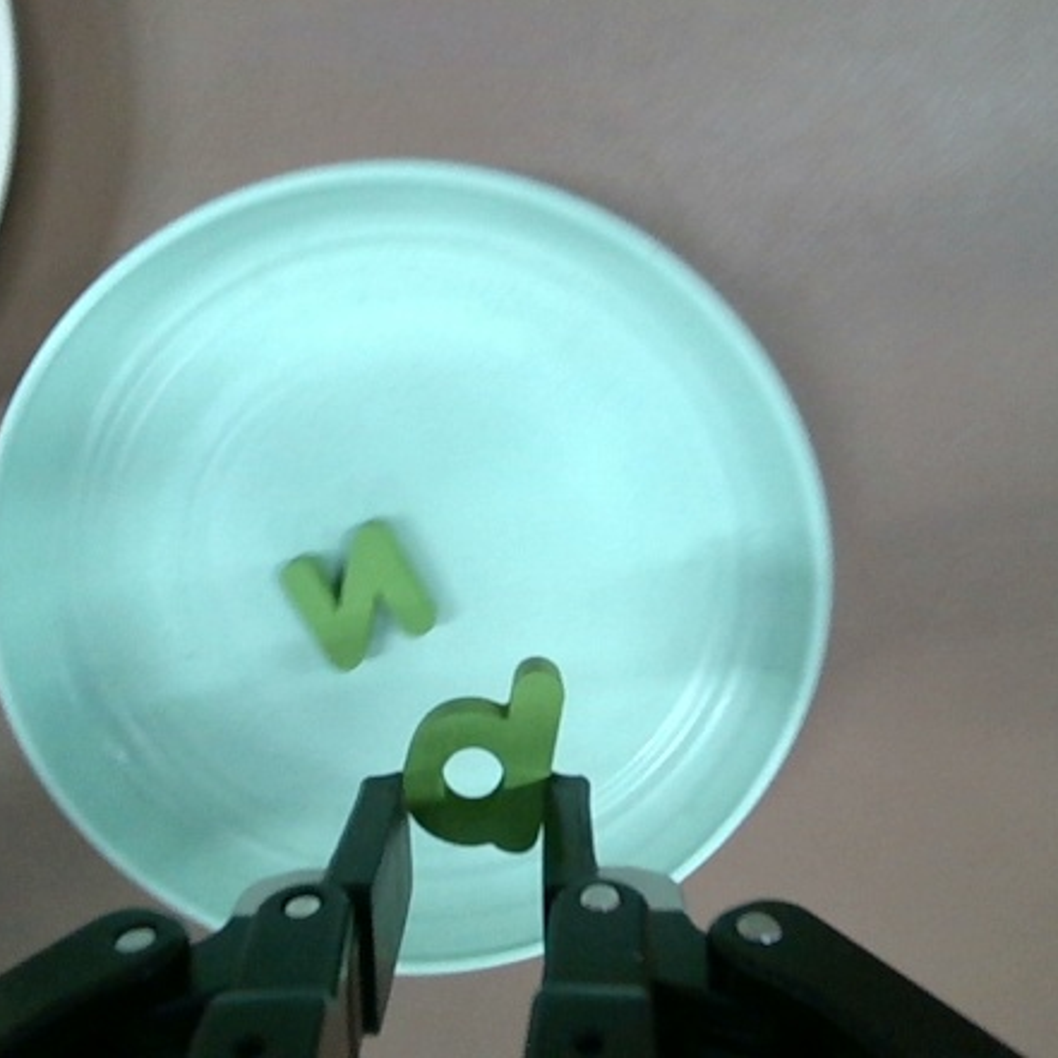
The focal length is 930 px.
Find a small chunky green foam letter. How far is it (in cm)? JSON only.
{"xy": [377, 576], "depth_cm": 23.2}
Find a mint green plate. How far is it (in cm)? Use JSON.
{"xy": [447, 351], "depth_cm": 22.9}
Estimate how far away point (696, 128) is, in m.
0.225
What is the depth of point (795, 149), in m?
0.226
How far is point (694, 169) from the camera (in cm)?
22.7
